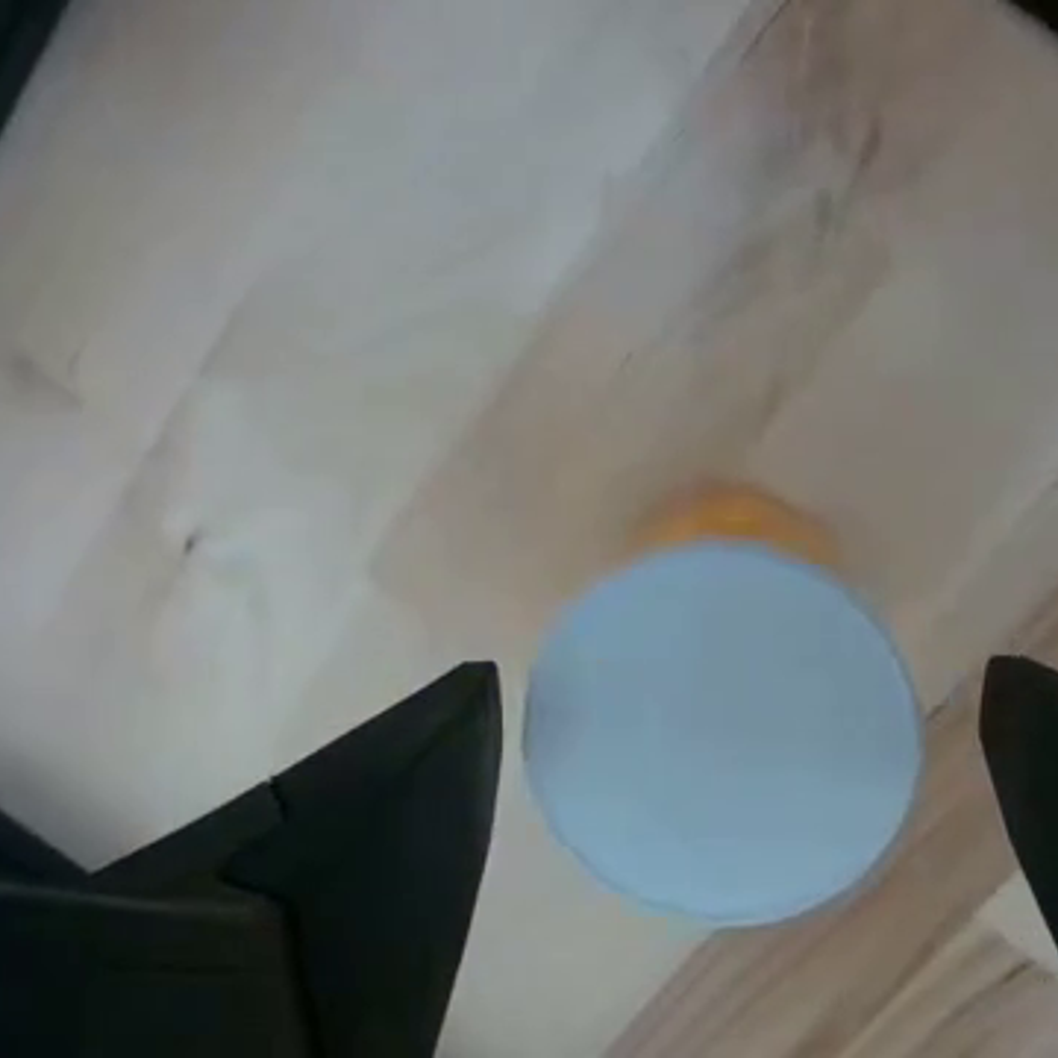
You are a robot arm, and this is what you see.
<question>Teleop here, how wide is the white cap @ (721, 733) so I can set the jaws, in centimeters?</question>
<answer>4.6</answer>
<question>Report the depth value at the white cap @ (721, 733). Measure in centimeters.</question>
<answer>11.0</answer>
